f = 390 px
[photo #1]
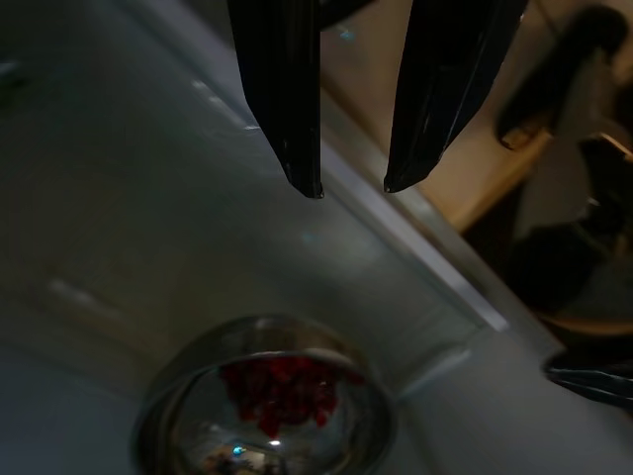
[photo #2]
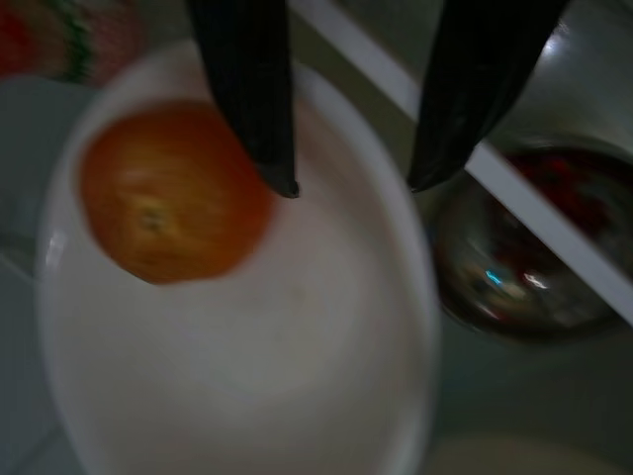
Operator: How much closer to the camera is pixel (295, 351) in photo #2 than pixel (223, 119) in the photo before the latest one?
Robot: 0.062 m
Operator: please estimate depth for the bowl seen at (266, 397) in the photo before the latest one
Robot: 0.298 m
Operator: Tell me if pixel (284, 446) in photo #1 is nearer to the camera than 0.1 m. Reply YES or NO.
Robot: NO
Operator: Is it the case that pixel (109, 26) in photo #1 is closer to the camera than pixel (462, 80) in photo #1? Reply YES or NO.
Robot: NO
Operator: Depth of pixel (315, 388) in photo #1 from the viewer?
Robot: 0.300 m
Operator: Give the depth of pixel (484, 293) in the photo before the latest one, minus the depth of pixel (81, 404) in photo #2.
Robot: 0.143 m
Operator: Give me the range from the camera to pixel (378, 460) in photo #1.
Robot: 0.290 m
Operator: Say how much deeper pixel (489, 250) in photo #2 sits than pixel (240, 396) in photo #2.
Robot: 0.179 m
